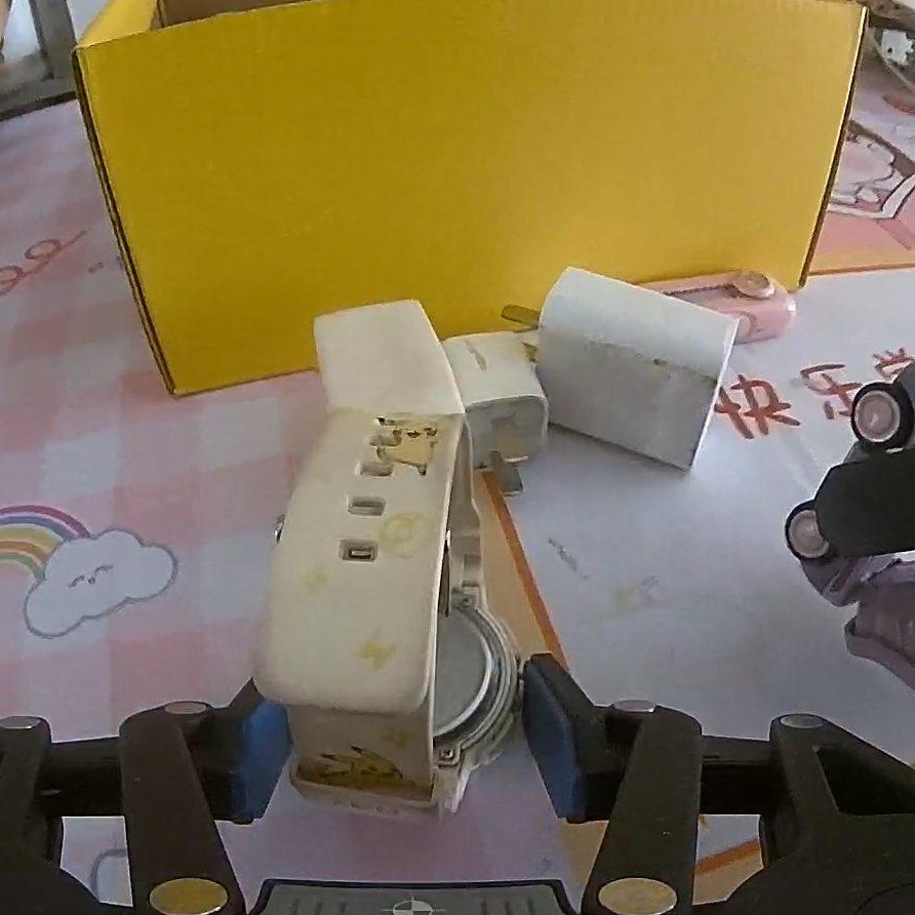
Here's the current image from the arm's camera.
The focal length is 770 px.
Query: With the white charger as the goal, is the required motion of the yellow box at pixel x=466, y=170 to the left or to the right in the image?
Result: Right.
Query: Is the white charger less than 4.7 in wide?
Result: Yep.
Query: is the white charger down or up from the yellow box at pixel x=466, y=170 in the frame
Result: Down.
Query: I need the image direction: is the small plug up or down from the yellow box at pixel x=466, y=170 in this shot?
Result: Down.
